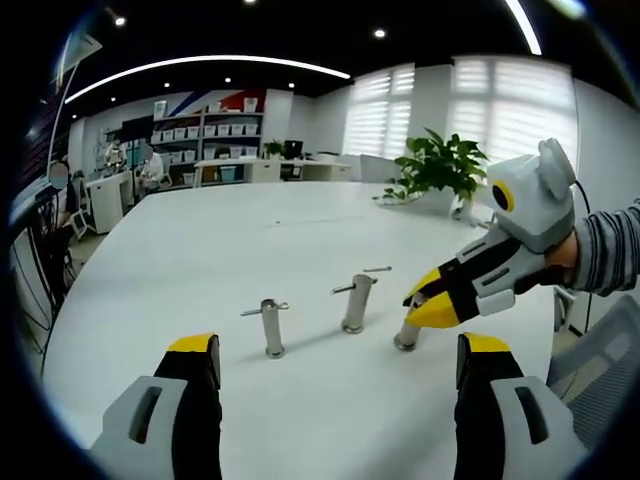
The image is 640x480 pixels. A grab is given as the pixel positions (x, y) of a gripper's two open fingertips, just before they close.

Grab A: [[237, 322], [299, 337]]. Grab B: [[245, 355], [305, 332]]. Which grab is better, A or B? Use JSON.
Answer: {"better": "A", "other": "slips"}

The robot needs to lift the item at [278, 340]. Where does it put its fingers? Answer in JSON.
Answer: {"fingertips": [[223, 344], [309, 315]]}

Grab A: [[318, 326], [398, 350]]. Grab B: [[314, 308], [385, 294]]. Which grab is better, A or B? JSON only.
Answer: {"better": "B", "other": "misses"}

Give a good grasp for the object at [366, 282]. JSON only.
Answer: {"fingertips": [[312, 301], [390, 303]]}

